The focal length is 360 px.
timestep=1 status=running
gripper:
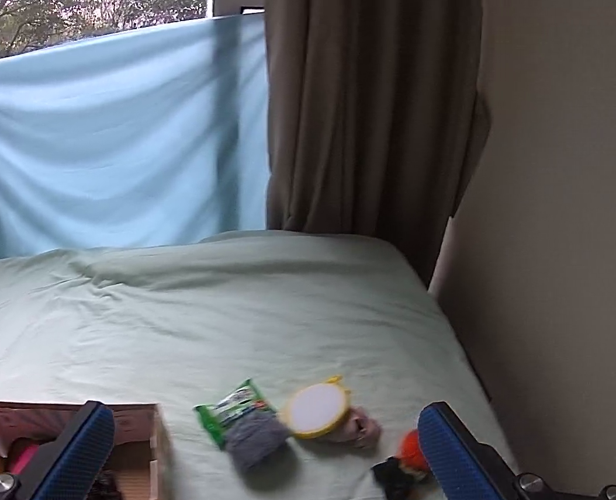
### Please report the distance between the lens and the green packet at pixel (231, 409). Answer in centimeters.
Around 49.5 centimetres

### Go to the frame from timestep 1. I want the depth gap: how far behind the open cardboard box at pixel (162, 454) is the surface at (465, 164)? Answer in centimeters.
Around 51.4 centimetres

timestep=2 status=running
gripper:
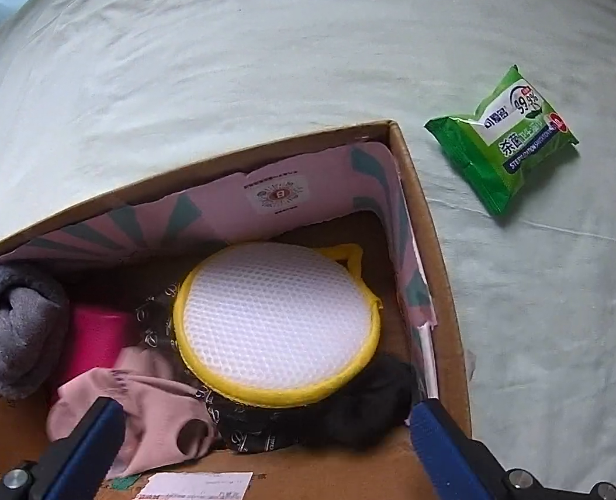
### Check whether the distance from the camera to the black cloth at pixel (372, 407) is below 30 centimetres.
Yes

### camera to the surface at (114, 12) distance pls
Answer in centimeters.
Around 32.1 centimetres

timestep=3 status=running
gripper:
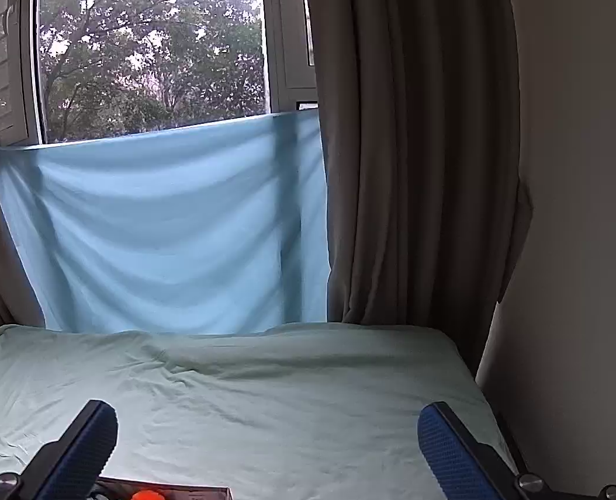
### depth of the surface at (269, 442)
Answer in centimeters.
Around 65.3 centimetres

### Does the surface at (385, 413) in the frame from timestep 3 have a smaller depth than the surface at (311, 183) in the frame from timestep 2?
No

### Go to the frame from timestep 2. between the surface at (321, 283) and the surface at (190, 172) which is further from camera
The surface at (321, 283)

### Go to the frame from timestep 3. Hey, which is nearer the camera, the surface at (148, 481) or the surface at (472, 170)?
The surface at (148, 481)

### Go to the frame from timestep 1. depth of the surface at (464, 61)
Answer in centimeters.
Around 77.8 centimetres

